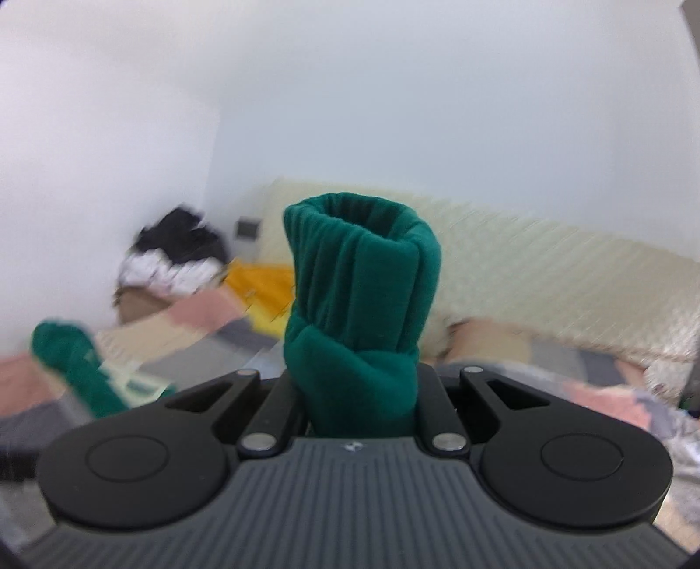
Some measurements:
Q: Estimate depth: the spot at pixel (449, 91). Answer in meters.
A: 1.018 meters or so.
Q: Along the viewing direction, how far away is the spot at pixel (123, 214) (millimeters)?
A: That's 1045 millimeters.
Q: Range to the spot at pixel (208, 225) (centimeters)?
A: I'd estimate 144.1 centimeters.
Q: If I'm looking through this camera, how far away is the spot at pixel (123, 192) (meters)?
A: I'd estimate 1.018 meters.
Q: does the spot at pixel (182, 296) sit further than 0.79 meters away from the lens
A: Yep
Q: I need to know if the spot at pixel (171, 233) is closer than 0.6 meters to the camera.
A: Nope
